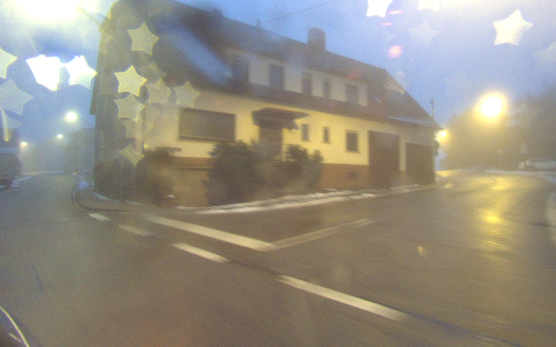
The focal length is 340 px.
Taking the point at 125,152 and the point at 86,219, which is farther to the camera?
the point at 125,152

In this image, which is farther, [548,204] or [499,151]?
[499,151]

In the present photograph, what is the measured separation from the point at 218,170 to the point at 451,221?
9.97 metres

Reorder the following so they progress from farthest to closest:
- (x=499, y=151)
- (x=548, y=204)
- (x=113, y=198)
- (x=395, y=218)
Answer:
(x=499, y=151) > (x=113, y=198) > (x=548, y=204) > (x=395, y=218)

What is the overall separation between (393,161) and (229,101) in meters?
13.1

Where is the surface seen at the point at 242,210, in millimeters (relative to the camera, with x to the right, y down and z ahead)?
(-1133, 1182, 11203)

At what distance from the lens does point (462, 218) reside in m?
9.08

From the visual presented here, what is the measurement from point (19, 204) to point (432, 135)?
2615 centimetres

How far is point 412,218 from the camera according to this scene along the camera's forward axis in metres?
9.39

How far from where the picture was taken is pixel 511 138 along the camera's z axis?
38350 mm

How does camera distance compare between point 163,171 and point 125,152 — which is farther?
point 125,152

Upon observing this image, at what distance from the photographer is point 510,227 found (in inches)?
306

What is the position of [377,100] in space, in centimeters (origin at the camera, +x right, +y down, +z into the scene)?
(709, -508, 2392)

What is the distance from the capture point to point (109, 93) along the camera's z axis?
17866 millimetres

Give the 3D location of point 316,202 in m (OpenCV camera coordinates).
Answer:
(1.57, 1.14, 13.79)

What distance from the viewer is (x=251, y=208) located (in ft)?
39.6

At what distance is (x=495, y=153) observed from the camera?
4576 centimetres

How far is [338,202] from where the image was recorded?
46.3 feet

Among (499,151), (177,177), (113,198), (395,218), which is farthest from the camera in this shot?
(499,151)

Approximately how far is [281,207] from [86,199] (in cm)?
973

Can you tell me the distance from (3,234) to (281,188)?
29.3 feet

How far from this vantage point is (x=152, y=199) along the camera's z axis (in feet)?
42.0

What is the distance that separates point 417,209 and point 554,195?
6976 mm
